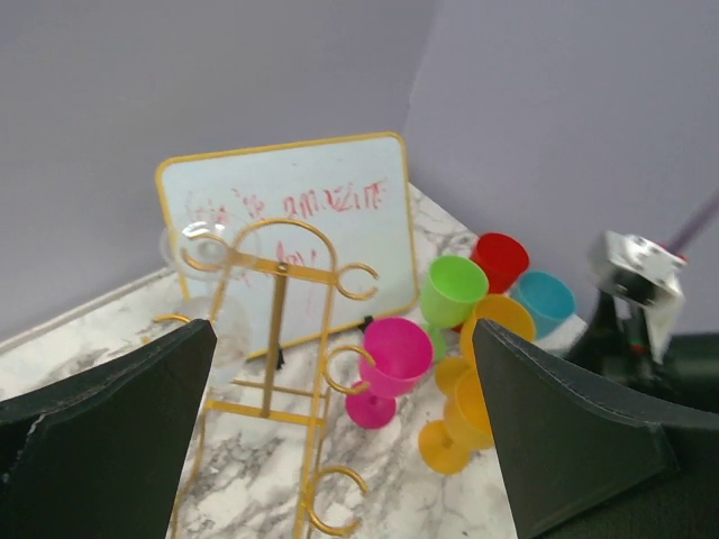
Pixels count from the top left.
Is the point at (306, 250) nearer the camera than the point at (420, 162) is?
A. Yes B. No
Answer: A.
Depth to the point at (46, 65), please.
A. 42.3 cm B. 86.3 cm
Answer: A.
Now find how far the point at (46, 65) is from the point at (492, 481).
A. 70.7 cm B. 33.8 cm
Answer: A.
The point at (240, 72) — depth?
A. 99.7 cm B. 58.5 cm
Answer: B.
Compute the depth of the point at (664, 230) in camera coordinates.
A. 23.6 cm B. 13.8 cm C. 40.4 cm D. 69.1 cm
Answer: D.
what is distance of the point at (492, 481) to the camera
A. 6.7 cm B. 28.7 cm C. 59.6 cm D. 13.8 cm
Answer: C.
